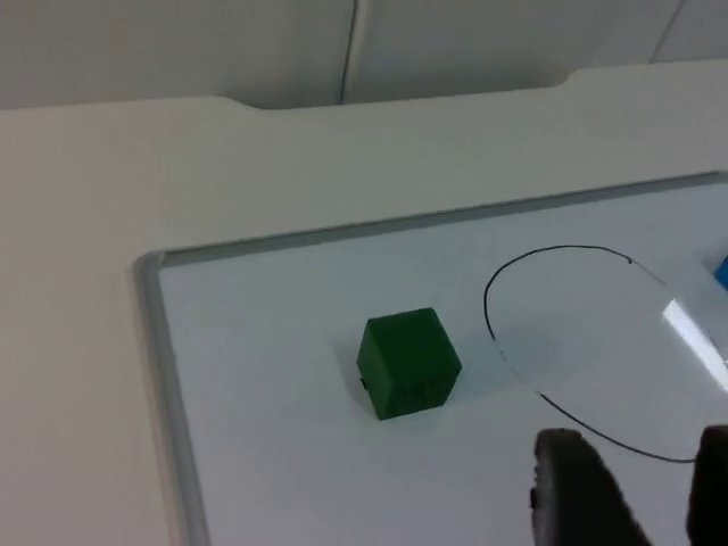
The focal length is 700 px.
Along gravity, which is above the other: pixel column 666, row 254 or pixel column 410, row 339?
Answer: pixel column 410, row 339
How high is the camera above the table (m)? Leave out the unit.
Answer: 0.407
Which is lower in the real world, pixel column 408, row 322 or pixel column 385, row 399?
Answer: pixel column 385, row 399
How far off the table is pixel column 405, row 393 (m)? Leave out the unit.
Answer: 0.039
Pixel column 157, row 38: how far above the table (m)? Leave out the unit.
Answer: 0.055
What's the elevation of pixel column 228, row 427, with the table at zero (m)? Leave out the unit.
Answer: 0.000
